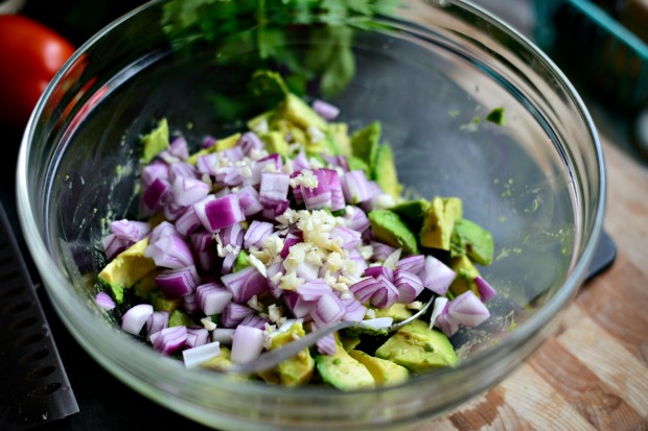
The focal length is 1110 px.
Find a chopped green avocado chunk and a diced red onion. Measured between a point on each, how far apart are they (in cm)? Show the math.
Chopped green avocado chunk: pixel (418, 349), depth ≈ 41.7 cm
Diced red onion: pixel (462, 313), depth ≈ 43.7 cm
Offset across the image ≈ 2.2 cm
Depth offset = 43.7 - 41.7 = 2.0 cm
Straight-line distance = √(offset across the image² + depth offset²) = √(2.2² + 2.0²) = 3.0 cm
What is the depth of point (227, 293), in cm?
42.4
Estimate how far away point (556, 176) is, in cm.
45.9
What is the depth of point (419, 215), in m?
0.453
